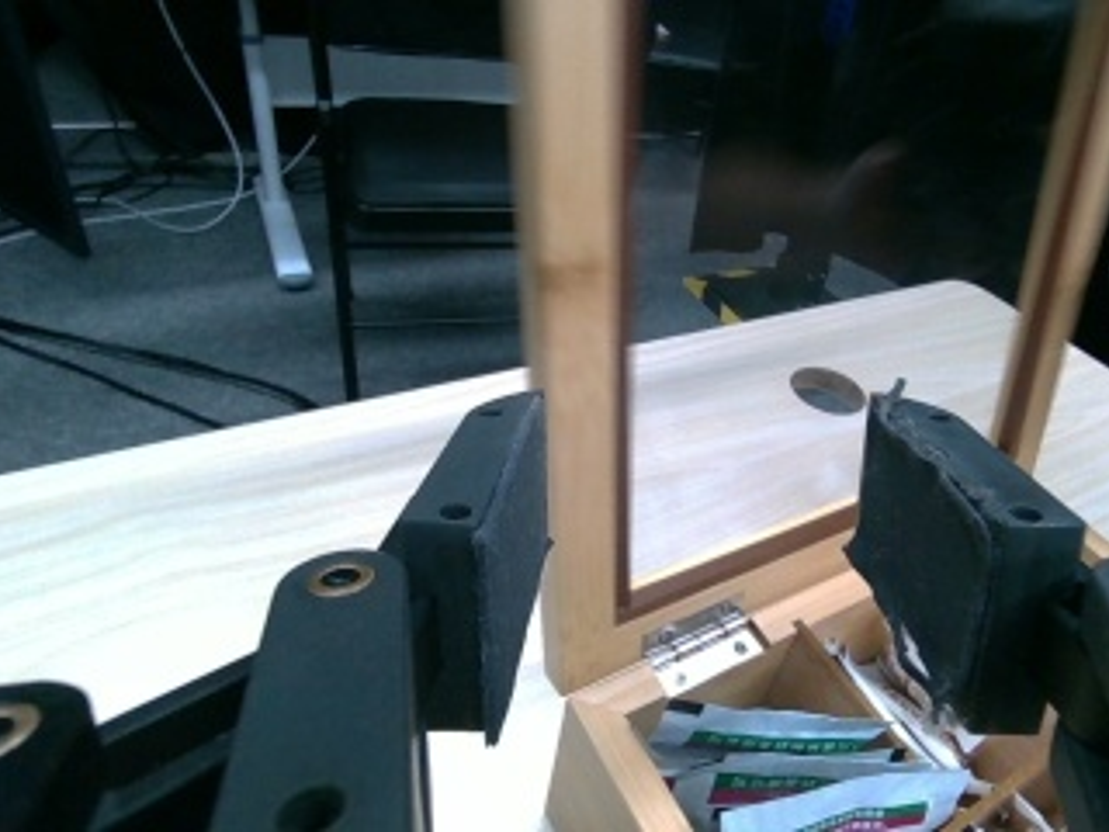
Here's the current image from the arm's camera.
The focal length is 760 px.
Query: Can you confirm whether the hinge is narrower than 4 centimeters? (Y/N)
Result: Y
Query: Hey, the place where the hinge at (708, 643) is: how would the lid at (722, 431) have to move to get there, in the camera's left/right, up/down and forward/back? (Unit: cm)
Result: left by 0.3; down by 6.6; forward by 0.9
